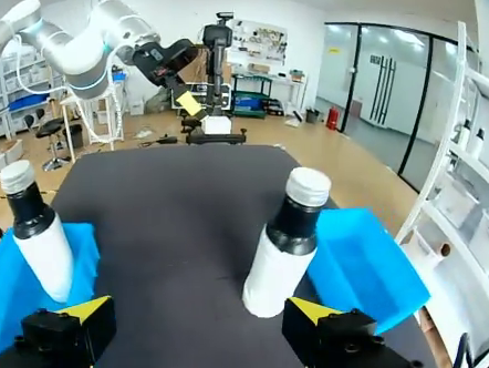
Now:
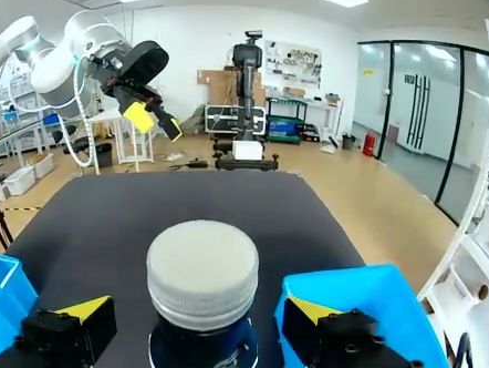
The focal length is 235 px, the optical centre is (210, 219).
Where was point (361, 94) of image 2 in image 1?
[325, 71]
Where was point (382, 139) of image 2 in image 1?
[345, 113]
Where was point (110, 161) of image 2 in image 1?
[81, 142]
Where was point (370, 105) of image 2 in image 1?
[334, 82]
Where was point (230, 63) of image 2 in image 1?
[200, 43]
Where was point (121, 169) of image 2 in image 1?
[92, 148]
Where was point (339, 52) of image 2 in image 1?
[305, 31]
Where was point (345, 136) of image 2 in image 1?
[309, 111]
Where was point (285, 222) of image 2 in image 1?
[281, 184]
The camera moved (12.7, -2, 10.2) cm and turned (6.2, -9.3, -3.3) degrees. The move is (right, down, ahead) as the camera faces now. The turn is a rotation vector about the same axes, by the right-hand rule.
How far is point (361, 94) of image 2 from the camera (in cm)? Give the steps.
Same point in image 1: (325, 71)
Lens distortion: too large to triangulate
Estimated depth ~ 346.9 cm
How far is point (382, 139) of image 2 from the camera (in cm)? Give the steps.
Same point in image 1: (345, 113)
Lens distortion: too large to triangulate
Estimated depth ~ 318.4 cm
